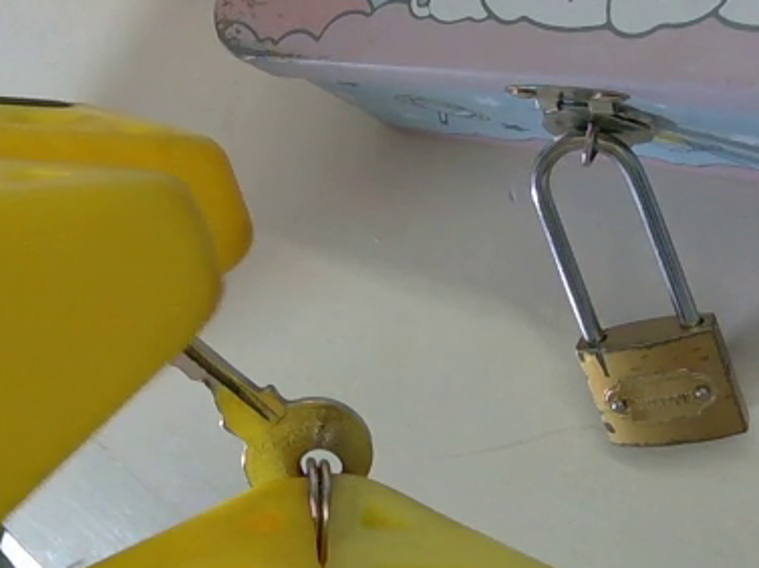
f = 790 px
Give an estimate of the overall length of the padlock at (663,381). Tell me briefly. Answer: Maybe 7.2 cm.
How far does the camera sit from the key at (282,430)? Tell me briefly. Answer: It's about 9.2 cm away.
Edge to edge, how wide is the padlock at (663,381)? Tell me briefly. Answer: 2.5 cm or so.
